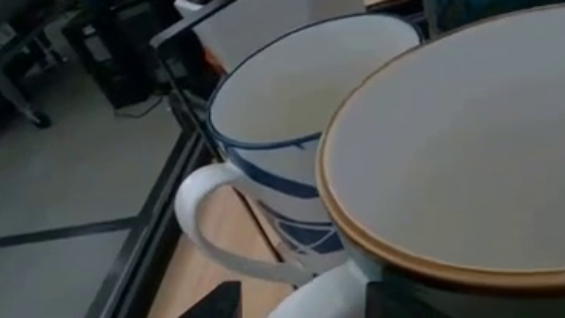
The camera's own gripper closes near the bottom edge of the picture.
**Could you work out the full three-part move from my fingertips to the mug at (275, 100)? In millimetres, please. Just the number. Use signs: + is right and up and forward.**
-7, 34, 100

